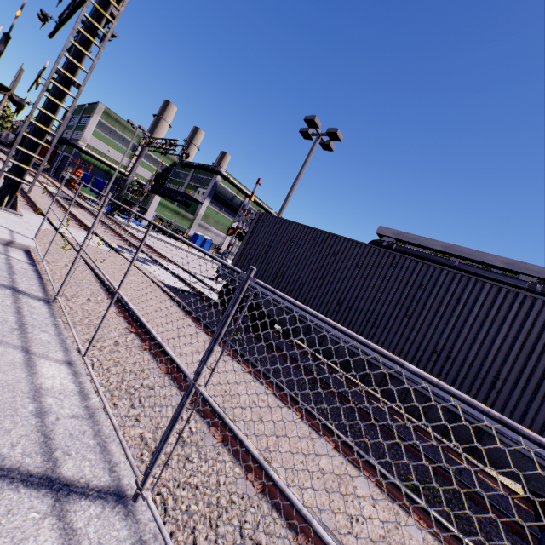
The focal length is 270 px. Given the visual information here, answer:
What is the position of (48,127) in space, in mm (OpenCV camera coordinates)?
(-7604, -4920, 9234)

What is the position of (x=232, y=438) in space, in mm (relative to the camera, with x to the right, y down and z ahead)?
(-500, 2060, 3371)

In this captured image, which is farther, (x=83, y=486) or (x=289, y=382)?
(x=289, y=382)

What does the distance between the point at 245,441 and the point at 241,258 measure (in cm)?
873

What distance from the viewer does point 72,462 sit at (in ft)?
8.00

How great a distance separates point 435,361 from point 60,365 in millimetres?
6802

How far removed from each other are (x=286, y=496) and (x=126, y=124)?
62019 millimetres

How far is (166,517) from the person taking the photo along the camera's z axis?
91.1 inches

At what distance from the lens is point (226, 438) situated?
133 inches

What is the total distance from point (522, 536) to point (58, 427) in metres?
7.25

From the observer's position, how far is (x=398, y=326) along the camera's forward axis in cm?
657

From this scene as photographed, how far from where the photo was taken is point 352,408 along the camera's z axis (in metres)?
6.75

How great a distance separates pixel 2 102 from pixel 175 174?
3913cm

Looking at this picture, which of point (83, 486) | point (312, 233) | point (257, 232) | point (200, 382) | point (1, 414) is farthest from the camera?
point (257, 232)

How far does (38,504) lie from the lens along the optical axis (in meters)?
2.03

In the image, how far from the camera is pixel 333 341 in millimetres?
7297

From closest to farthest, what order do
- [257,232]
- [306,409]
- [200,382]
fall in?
1. [200,382]
2. [306,409]
3. [257,232]

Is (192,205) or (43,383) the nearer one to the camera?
(43,383)

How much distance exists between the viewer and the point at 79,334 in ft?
14.2

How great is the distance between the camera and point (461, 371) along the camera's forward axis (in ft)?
18.5

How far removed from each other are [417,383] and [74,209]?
980 inches

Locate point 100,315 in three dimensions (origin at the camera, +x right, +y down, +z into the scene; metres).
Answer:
(-3.24, 0.81, 5.12)
